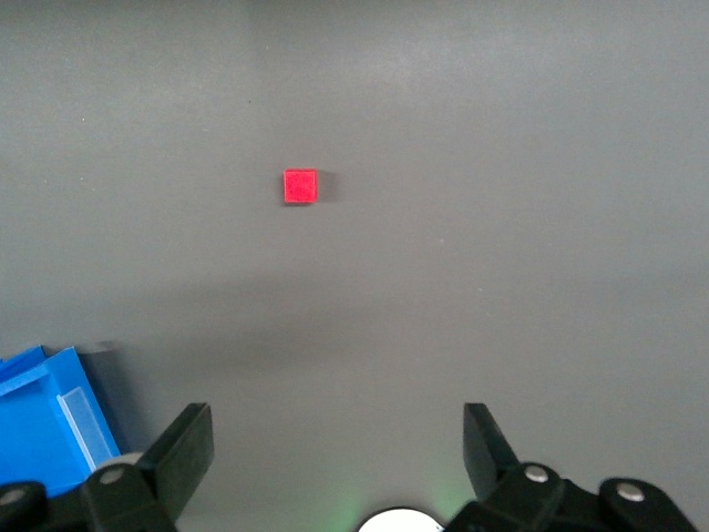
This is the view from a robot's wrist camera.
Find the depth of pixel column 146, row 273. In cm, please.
About 55 centimetres

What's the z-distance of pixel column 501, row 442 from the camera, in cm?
About 12 centimetres

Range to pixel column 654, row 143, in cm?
About 53 centimetres

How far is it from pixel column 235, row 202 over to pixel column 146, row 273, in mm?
About 152 millimetres

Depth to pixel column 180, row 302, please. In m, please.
About 0.57 metres

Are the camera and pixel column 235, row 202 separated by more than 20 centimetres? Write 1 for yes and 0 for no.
1

